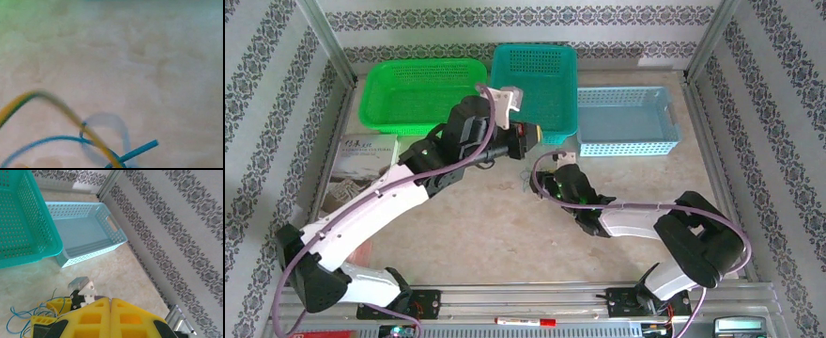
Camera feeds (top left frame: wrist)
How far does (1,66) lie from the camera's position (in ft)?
0.895

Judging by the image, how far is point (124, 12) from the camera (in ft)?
0.789

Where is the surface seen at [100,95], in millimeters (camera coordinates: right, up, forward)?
(-8, -8, 213)

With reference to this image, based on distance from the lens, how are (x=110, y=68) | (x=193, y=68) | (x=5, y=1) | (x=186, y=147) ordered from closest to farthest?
(x=186, y=147) → (x=193, y=68) → (x=110, y=68) → (x=5, y=1)

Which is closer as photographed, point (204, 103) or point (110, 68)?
point (204, 103)

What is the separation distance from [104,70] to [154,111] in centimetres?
5.2

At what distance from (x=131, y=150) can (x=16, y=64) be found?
0.450 feet

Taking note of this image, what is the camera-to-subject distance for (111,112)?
203 millimetres

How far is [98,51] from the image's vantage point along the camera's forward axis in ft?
0.763

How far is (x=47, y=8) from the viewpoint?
0.285 meters

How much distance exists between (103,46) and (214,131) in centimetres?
10.5

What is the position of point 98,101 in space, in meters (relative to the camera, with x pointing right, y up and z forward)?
(-0.009, -0.012, 0.211)

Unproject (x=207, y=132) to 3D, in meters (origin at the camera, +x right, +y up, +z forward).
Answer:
(0.053, -0.027, 0.171)

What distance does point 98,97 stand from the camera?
0.213 metres

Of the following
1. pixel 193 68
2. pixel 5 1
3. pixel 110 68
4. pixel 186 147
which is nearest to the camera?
pixel 186 147

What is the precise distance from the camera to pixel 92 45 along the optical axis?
238 mm

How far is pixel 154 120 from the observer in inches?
7.37

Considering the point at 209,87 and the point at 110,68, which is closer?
the point at 209,87

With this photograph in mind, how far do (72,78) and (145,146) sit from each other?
0.266 ft

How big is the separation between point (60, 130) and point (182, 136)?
0.278 feet

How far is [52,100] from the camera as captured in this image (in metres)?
0.225

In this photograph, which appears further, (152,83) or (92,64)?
(92,64)

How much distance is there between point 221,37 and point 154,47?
4.5cm
